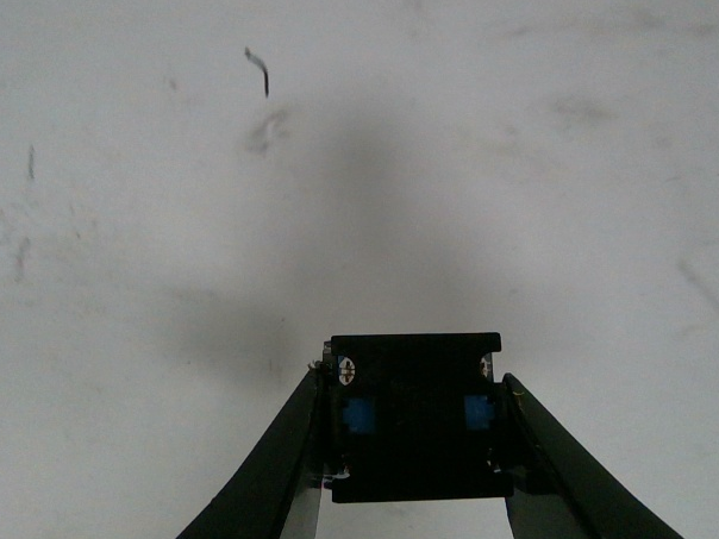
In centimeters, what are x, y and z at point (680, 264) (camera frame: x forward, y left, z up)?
(23.6, -16.1, 0.2)

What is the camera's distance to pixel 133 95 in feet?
0.84

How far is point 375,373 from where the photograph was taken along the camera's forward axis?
8.7 cm

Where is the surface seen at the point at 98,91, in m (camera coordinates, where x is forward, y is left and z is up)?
(0.256, 0.141, 0.097)

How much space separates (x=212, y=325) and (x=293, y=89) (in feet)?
0.45

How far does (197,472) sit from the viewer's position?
0.19 meters

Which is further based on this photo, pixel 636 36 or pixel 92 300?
pixel 636 36

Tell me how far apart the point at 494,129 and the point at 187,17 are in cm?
18.9

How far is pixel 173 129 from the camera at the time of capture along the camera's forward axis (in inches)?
9.80

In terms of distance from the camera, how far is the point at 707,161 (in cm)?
25.8

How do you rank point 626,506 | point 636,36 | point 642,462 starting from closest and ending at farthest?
point 626,506, point 642,462, point 636,36

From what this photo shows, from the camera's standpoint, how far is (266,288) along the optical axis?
22.1cm

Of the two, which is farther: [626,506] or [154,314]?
[154,314]

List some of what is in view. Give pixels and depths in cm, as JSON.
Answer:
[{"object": "block", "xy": [418, 415], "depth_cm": 8.5}]

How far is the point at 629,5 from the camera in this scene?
297mm

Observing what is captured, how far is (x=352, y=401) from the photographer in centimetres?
8.5

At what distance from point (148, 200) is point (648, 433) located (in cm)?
25.6
